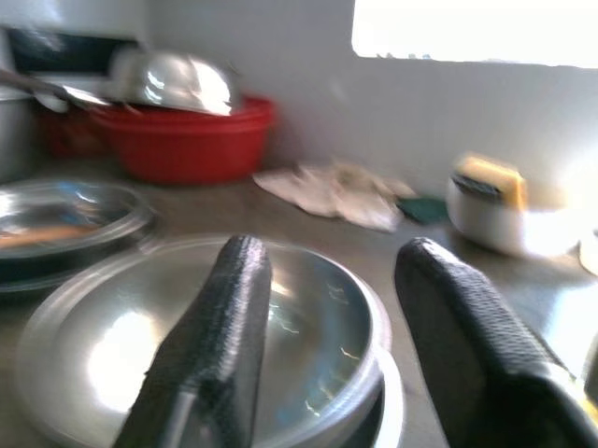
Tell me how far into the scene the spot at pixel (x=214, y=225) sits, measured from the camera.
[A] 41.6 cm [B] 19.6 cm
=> [A]
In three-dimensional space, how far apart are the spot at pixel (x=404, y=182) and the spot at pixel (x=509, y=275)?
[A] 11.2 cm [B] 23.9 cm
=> [B]
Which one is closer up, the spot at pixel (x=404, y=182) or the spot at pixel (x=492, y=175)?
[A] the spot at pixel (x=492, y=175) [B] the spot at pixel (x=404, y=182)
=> [A]
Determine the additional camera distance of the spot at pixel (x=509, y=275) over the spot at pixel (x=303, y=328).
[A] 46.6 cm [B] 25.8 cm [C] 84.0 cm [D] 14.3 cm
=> [D]
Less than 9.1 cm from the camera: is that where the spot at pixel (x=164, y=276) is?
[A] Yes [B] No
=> [B]
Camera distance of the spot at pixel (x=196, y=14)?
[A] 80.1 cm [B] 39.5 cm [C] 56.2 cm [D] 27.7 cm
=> [A]
